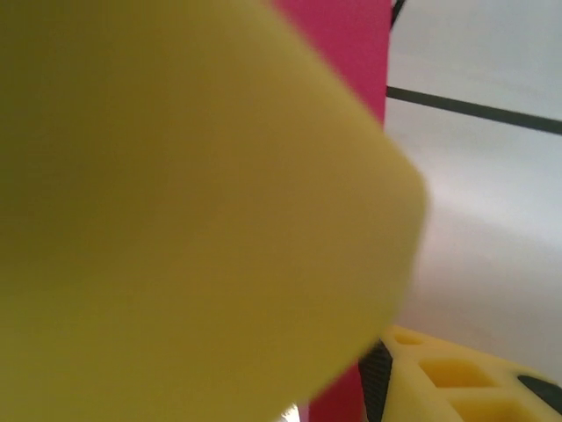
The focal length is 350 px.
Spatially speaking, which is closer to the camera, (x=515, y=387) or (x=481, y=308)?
(x=515, y=387)

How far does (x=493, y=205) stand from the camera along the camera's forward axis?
95 millimetres

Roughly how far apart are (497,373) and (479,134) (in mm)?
67

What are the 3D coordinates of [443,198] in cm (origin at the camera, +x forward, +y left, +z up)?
(10.2, -4.8, 0.5)

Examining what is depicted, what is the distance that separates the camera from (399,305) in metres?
0.10

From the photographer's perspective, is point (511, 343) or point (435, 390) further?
point (511, 343)

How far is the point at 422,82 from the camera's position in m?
0.11

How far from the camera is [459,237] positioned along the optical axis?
0.319 ft

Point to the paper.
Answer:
[344, 53]

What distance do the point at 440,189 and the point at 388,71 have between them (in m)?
0.05

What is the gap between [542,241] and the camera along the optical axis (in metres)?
0.09

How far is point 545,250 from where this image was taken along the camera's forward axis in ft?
0.28

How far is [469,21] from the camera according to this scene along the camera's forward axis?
0.11 m

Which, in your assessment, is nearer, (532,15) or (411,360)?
(411,360)

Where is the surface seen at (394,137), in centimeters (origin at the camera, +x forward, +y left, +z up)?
(11.4, -3.7, 2.5)

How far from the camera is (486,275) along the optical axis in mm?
92

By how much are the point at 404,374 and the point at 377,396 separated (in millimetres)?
21

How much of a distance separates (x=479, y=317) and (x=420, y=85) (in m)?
0.07
